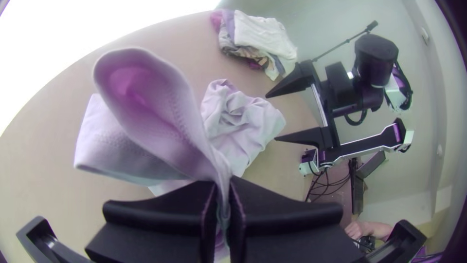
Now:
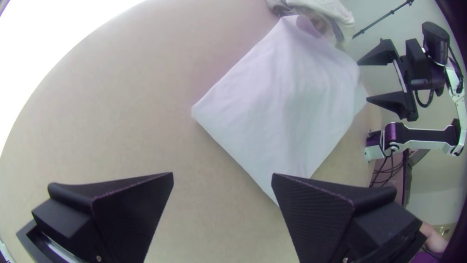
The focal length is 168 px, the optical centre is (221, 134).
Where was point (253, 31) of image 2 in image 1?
[201, 71]
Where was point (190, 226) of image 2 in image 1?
hidden
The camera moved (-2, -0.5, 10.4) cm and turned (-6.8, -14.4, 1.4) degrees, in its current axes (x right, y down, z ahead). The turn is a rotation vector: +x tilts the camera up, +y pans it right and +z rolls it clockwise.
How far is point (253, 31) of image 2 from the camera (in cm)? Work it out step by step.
In image 1: (201, 71)
Lens distortion: too large to triangulate
Depth: about 29.8 cm
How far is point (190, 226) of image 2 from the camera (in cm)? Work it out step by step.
In image 1: hidden, so can't triangulate
Depth: about 20.3 cm
